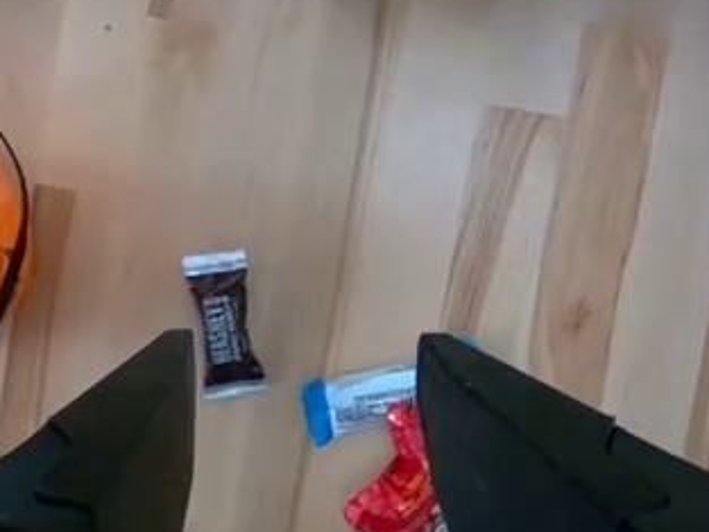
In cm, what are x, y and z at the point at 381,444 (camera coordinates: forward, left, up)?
(38.5, -1.2, -9.1)

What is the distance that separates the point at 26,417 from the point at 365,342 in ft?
0.60

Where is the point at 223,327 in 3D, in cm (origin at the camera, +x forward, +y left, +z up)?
(35.9, 6.6, -3.0)

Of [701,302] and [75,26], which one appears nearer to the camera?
[75,26]

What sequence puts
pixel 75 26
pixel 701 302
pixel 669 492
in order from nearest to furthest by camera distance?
pixel 669 492 < pixel 75 26 < pixel 701 302

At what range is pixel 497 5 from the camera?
1.239 ft

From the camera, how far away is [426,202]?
381 millimetres

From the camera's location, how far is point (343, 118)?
0.38m

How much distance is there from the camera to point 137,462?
0.219 ft

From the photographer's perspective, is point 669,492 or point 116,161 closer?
point 669,492

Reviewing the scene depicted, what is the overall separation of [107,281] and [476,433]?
1.035ft

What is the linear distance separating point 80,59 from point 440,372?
1.074ft

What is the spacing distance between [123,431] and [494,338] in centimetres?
33.2

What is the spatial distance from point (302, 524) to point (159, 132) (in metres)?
0.22

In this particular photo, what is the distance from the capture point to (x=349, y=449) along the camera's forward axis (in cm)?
38.5

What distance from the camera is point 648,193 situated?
0.39 meters

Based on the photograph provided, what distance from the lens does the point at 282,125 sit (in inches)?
14.65

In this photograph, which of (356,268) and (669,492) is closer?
(669,492)

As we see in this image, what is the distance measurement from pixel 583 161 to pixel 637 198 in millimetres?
32

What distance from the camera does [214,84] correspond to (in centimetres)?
36.8

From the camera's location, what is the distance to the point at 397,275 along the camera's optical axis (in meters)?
0.38

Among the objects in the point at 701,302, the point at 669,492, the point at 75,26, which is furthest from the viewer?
the point at 701,302

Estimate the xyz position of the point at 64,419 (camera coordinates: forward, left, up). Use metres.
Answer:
(0.073, 0.030, -0.016)
